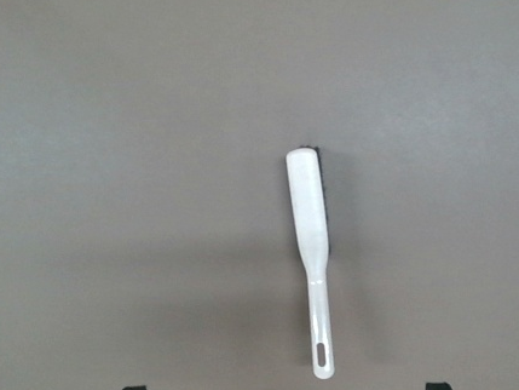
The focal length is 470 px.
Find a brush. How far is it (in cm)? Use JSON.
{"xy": [310, 231], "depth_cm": 57.9}
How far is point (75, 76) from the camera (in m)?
0.623
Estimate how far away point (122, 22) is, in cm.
61.0
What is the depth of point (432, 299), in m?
0.617
